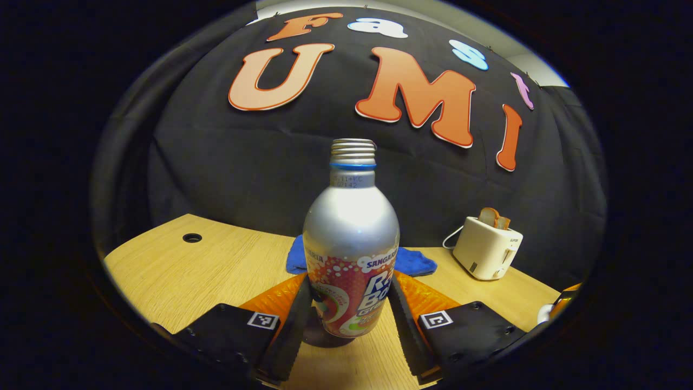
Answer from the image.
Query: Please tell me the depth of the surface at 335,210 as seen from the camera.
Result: 9.0cm
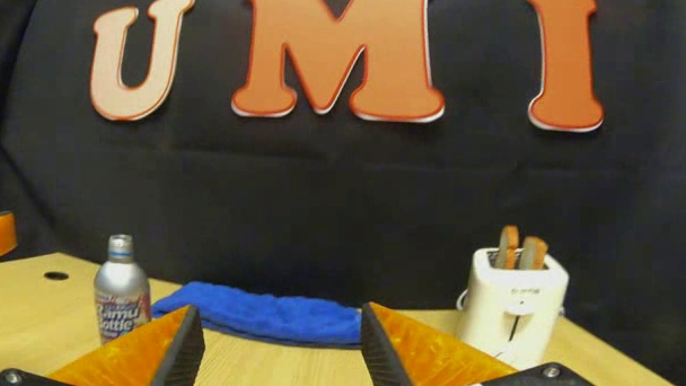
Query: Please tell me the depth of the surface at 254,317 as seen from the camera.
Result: 50.4cm
